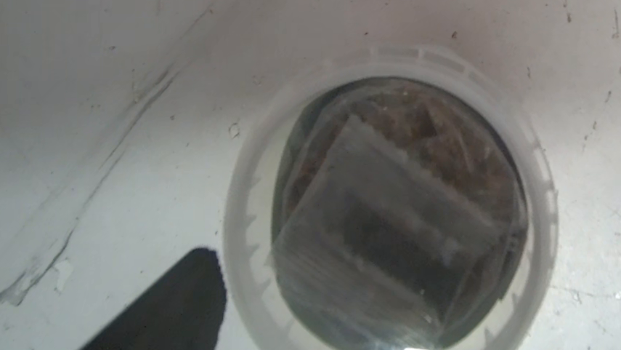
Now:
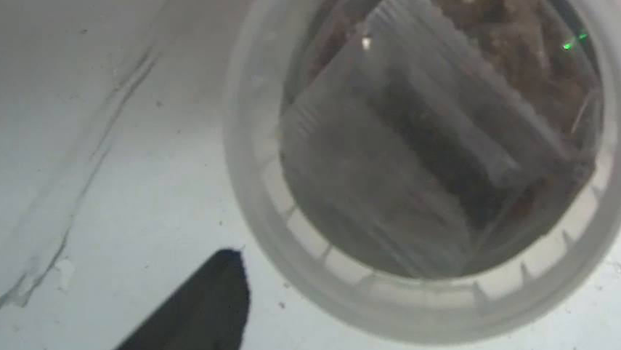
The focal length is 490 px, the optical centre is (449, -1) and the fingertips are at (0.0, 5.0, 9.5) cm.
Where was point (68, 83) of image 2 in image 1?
[91, 94]
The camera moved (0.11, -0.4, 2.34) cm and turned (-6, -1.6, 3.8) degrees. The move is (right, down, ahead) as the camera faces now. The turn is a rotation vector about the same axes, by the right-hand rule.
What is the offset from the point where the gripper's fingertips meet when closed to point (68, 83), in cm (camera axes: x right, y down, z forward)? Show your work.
Same point in image 1: (91, 94)
Lens distortion: small
With the camera's turn undone = (91, 94) rotated by (6, 1.6, -3.8) degrees = (122, 62)
Disparity in x = 122 - 68 = 54 px
Pixels from centre = 122 - 449 = -327 px
Depth = (focal length × move right - pixels from centre × move ahead) / disparity = (490 × 0.11 - (-327) × 2.34) / 54 = (53.9 - (-765.18)) / 54 = 819.08 / 54 = 15.2 cm
Right of the camera ≈ -11.8 cm
Down from the camera ≈ 2.4 cm
Offset = (right, down, depth) - fingertips = (-11.8, 2.4, 15.2) - (0.0, 5.0, 9.5) = (-11.8, -2.6, 5.7) cm
Between the fingers? no
